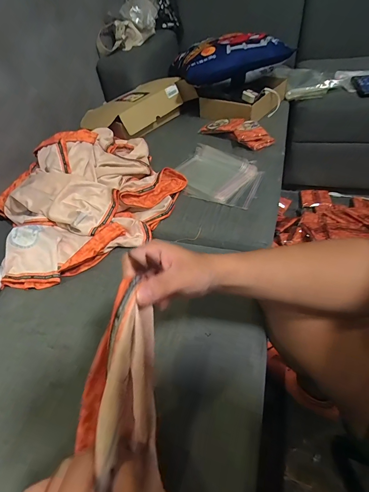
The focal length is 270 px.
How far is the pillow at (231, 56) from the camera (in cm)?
96.8
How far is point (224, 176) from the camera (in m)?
0.731
